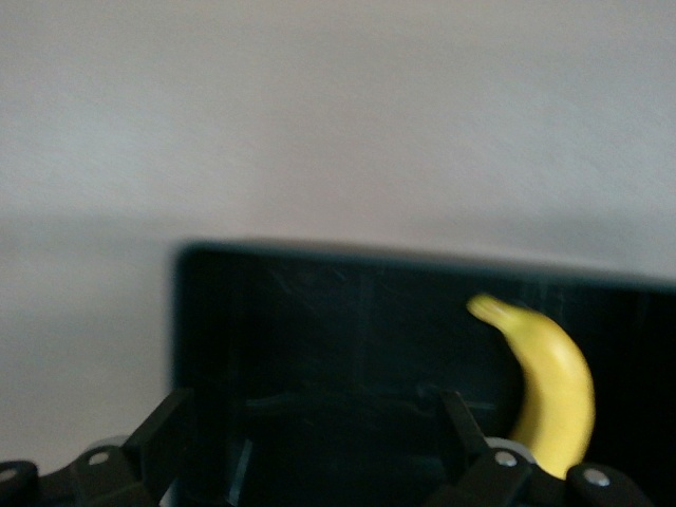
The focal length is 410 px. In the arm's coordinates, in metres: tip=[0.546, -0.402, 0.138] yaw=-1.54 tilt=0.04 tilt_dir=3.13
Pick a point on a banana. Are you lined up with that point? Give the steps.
Banana: pixel (555, 423)
Going straight down, the gripper lands at: (327, 318)
Error right in the image ≈ 0.151 m
Error up in the image ≈ -0.065 m
Image right, in the arm's axes = (cos(yaw), sin(yaw)) = (cos(-1.54), sin(-1.54)) = (0.031, -1.000)
Image up, in the arm's axes = (-sin(yaw), cos(yaw)) = (1.000, 0.031)
Move = error right · image right + error up · image up = 0.151 · (0.031, -1.000) + (-0.065) · (1.000, 0.031) = (-0.060, -0.153) m
New position = tip + move = (0.546, -0.402) + (-0.060, -0.153) = (0.486, -0.555) m
Distance to move = √((-0.060)² + (-0.153)²) = 0.164 m
Lined up (within 0.02 m)? 0.164 ≥ 0.02, so no
